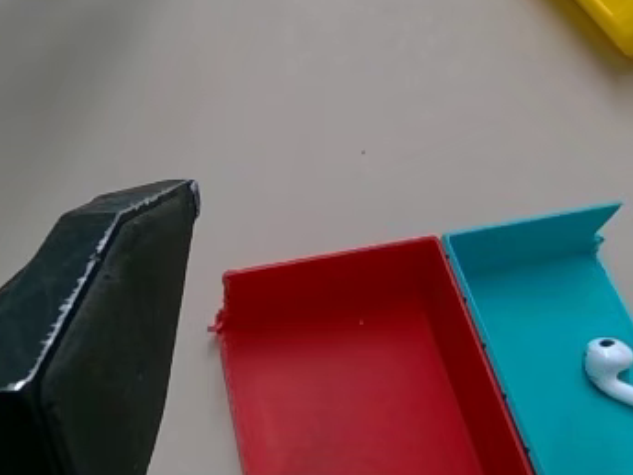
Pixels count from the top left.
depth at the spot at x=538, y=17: 36 centimeters
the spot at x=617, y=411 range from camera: 24 centimeters
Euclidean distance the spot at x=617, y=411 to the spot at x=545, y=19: 21 centimeters
